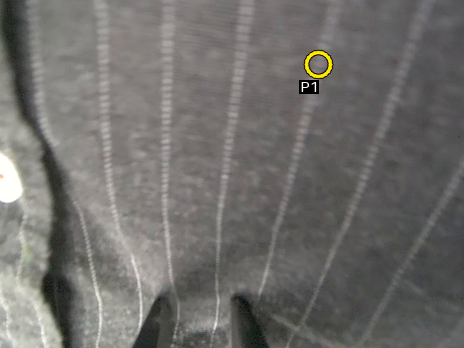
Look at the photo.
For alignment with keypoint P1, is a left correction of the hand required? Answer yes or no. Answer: no
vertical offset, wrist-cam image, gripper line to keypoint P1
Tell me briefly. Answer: About 0.074 m up.
